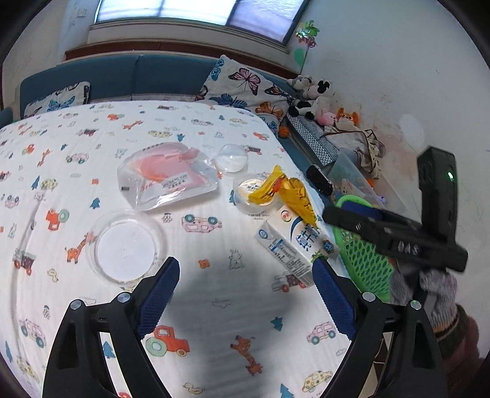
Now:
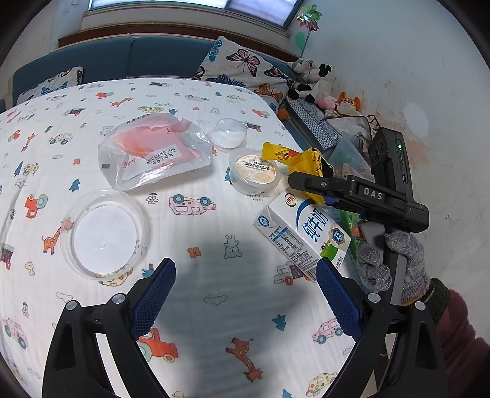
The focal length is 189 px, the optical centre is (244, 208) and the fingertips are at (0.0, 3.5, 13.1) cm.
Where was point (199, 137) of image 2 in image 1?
[207, 164]
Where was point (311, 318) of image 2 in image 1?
[305, 321]
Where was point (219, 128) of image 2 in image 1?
[223, 153]
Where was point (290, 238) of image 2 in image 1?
[285, 248]
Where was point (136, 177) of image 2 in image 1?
[153, 199]
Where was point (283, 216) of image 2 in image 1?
[279, 230]
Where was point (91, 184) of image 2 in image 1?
[111, 203]
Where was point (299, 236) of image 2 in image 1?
[293, 247]
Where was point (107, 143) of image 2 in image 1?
[126, 168]
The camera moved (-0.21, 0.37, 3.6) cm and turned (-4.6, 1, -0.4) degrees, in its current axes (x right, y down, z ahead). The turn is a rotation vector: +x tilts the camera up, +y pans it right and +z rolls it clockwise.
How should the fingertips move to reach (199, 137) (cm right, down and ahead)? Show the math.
Match in image 1: (207, 164)
Lens distortion: too large to triangulate
Depth ≈ 21.8 cm
Right of the camera ≈ -5.5 cm
Down from the camera ≈ -8.8 cm
Offset = (right, down, depth) − fingertips = (-5.5, -8.8, 21.8) − (0.0, 3.5, 13.1) = (-5.5, -12.3, 8.7) cm
Would closing now pinch that exact spot? no
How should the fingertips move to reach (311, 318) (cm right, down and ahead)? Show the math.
Match in image 1: (305, 321)
Lens distortion: too large to triangulate
Depth ≈ 17.8 cm
Right of the camera ≈ 7.6 cm
Down from the camera ≈ 12.5 cm
Offset = (right, down, depth) − fingertips = (7.6, 12.5, 17.8) − (0.0, 3.5, 13.1) = (7.6, 9.0, 4.7) cm
Would closing now pinch that exact spot? no
